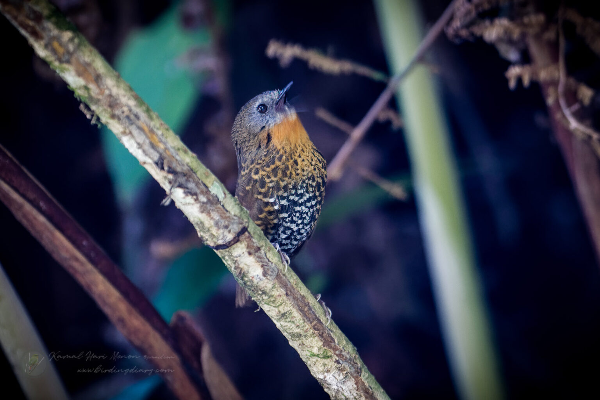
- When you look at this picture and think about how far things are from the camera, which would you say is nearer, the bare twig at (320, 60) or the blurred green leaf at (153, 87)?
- The bare twig.
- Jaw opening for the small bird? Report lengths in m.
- 0.039 m.
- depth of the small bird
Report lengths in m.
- 0.216 m.
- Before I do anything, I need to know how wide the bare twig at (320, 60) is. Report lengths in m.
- 0.007 m.
